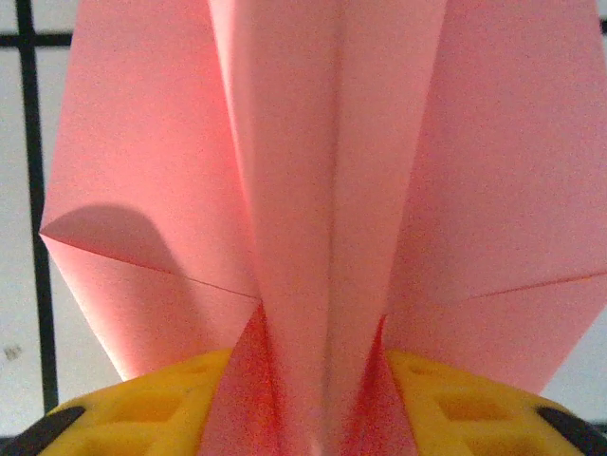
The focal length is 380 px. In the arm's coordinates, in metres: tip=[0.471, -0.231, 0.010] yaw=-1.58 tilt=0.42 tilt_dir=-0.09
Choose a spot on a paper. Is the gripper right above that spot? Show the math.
Paper: at (336, 165)
Where the gripper would land: (307, 367)
Gap right in the picture ≈ 0.006 m
Gap up in the picture ≈ 0.048 m
Picture right, in the arm's axes = (cos(yaw), sin(yaw)) = (cos(-1.58), sin(-1.58)) = (-0.009, -1.000)
Picture up, in the arm's axes = (-sin(yaw), cos(yaw)) = (1.000, -0.009)
Move = gap right × picture right + gap up × picture up = 0.006 × (-0.009, -1.000) + 0.048 × (1.000, -0.009) = (0.048, -0.006) m
Target = tip + move = (0.471, -0.231) + (0.048, -0.006) = (0.519, -0.237) m
Distance to move = √(0.048² + (-0.006)²) = 0.048 m
Lined up (within 0.02 m)? 0.048 ≥ 0.02, so no
